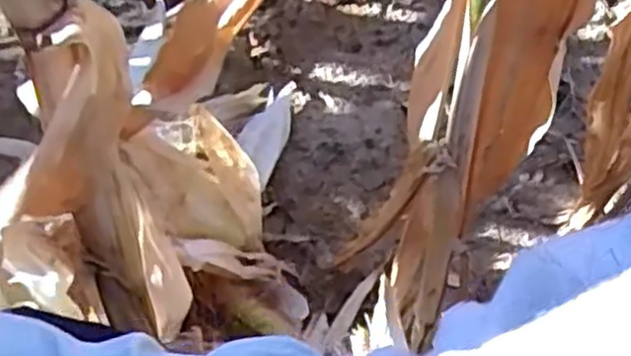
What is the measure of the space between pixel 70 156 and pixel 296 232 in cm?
64.8

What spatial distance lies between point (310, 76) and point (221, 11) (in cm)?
62.6

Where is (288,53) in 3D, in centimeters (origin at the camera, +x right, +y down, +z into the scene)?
(-3.8, -19.1, 123.6)

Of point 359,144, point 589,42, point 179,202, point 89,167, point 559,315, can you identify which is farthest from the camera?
point 359,144

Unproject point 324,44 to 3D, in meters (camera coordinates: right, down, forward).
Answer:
(0.016, -0.206, 1.229)

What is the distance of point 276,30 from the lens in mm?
1185

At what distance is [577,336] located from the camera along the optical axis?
0.206 metres

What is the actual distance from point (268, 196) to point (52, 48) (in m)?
0.642

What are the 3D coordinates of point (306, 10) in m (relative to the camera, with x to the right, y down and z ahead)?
(-0.010, -0.242, 1.161)

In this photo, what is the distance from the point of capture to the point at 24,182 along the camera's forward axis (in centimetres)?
39.7

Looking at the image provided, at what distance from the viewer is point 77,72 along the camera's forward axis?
1.217ft

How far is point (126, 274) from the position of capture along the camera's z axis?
482 millimetres

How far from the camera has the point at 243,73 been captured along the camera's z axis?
1226mm

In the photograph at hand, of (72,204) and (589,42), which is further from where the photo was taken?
(589,42)

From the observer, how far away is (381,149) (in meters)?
1.075

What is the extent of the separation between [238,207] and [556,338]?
71.0cm

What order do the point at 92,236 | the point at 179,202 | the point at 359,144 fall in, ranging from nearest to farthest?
the point at 92,236 → the point at 179,202 → the point at 359,144

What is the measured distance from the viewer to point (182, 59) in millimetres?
682

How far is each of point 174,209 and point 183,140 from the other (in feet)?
0.265

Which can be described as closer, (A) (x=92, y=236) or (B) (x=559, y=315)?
(B) (x=559, y=315)

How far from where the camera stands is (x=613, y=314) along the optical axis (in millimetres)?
200

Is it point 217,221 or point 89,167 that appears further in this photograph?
point 217,221

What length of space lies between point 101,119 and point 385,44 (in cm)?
90.9
